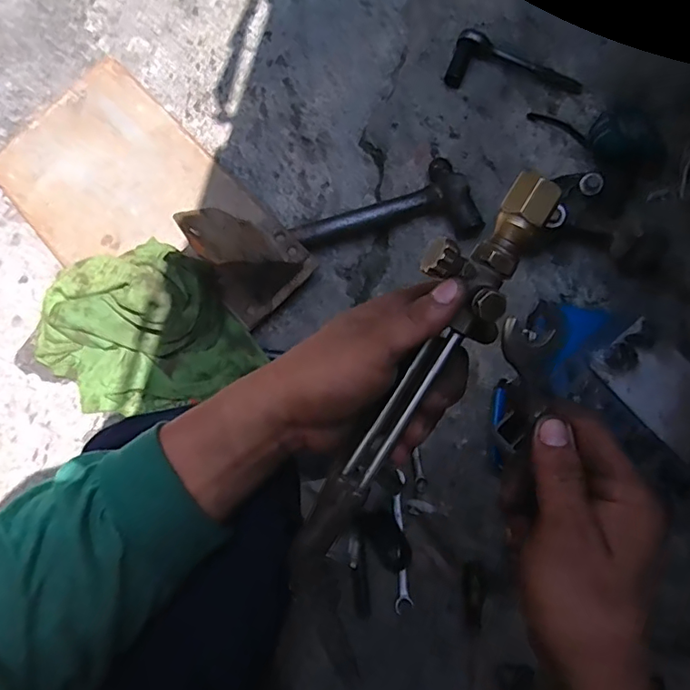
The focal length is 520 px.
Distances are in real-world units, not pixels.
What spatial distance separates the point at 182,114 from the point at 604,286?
0.709 meters

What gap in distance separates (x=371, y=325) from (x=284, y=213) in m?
0.569

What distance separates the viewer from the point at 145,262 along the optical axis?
0.689m

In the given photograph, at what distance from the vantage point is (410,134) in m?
0.783

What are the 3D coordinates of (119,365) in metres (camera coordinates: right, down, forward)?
(-0.305, 0.028, 0.703)

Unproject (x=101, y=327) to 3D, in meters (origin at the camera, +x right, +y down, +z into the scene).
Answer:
(-0.320, -0.023, 0.683)

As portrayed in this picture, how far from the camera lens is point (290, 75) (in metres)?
0.879

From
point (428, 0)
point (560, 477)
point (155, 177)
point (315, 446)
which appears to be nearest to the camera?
point (560, 477)

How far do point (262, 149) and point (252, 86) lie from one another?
0.128m

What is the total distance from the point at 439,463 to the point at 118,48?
87.4cm

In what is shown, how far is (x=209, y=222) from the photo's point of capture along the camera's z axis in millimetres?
616

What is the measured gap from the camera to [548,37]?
2.857 feet

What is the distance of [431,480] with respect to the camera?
66.8 centimetres

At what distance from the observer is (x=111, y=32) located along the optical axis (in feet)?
3.023

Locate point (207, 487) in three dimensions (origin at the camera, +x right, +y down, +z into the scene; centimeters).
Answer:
(-7.5, 7.7, 28.2)

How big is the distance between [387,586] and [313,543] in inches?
14.17

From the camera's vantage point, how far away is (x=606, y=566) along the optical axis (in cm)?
22.2

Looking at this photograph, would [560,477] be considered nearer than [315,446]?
Yes

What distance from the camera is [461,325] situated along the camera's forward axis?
0.927ft

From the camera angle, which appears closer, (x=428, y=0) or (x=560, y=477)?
(x=560, y=477)

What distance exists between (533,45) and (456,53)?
0.148m

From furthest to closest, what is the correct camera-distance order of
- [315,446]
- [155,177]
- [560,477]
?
[155,177], [315,446], [560,477]

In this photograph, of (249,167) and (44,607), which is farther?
(249,167)
